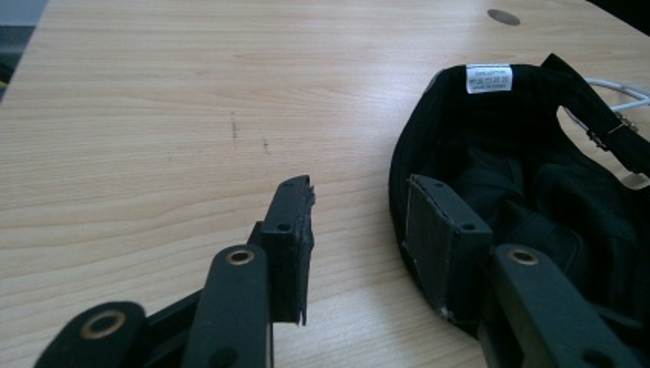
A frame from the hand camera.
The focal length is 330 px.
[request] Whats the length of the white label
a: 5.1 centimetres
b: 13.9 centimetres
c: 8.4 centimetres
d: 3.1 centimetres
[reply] d
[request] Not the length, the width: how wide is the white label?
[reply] 1.8 centimetres
